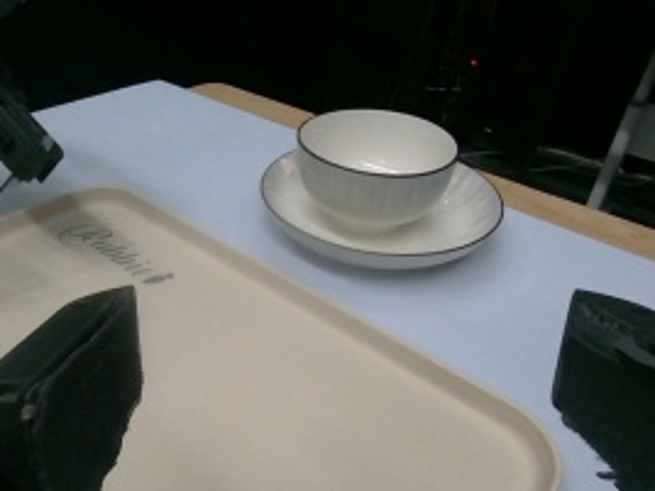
Q1. How far is the saucer from me, looking through this camera? Round it. Tell me briefly.
A1. About 16 in from the camera.

Q2. How wide do my fingers need to spread to hold the bowl? Round it. Answer in a sentence.
A2. It measures about 4 in.

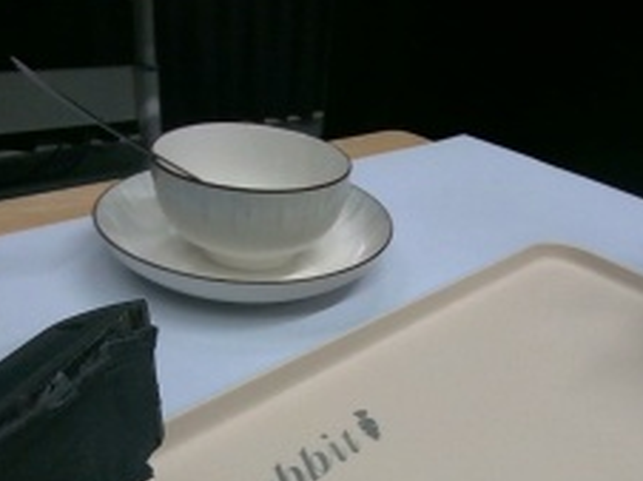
Q3. How far is the bowl from me, looking through this camera? Round it. Tell me briefly.
A3. About 13 in from the camera.

